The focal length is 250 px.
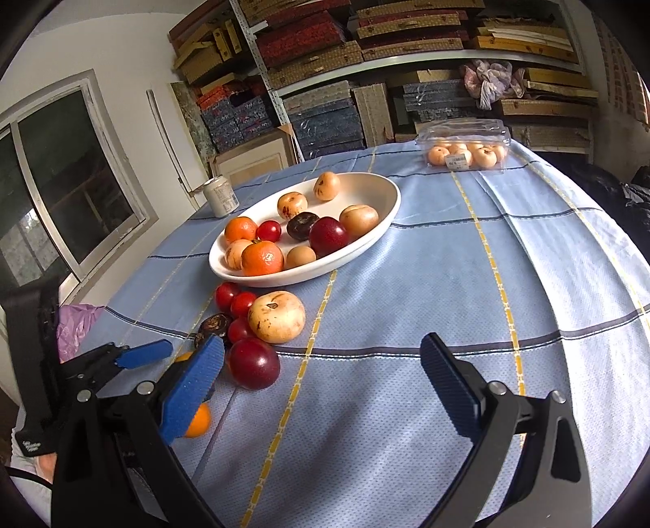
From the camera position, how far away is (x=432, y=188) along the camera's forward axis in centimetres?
33.5

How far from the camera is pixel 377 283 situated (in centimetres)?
22.6

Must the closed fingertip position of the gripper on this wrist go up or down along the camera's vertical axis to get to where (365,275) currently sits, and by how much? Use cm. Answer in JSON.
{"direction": "up", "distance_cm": 2.8}

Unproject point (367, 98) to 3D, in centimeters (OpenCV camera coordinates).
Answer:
(24.5, -90.8, 110.1)

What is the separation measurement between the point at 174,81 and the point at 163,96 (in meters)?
0.188

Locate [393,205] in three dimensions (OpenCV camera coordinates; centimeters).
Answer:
(7.8, -6.6, 25.6)

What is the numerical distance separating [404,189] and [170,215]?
1.467 m

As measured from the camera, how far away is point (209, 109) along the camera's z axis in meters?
1.378

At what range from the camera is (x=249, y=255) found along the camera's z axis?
0.797 feet

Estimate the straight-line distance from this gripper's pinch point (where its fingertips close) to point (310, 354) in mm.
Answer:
68

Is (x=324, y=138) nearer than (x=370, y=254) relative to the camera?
No

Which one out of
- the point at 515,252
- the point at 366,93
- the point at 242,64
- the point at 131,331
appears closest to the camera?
the point at 515,252

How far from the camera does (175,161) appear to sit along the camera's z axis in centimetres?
131.7

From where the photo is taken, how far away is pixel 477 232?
0.229 m

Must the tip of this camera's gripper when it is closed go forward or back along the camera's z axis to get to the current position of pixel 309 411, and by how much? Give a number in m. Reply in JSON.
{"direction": "forward", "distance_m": 0.021}

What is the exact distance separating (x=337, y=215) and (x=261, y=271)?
151mm

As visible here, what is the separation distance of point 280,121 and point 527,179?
137.0 centimetres

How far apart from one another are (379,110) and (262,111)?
72.7 centimetres

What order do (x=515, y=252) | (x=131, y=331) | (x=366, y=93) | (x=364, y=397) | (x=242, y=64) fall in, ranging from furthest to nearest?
(x=242, y=64), (x=366, y=93), (x=131, y=331), (x=515, y=252), (x=364, y=397)

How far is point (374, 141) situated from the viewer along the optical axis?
4.123 ft

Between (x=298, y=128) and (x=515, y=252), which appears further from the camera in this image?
(x=298, y=128)

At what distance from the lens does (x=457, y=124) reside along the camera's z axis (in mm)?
360

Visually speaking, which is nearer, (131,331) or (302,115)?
(131,331)

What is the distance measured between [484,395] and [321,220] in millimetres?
219

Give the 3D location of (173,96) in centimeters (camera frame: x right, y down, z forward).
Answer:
(-100.6, -116.1, 117.8)

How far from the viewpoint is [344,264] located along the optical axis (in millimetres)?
237

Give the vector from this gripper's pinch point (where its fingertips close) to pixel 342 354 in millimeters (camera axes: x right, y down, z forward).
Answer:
(15, 29, 51)
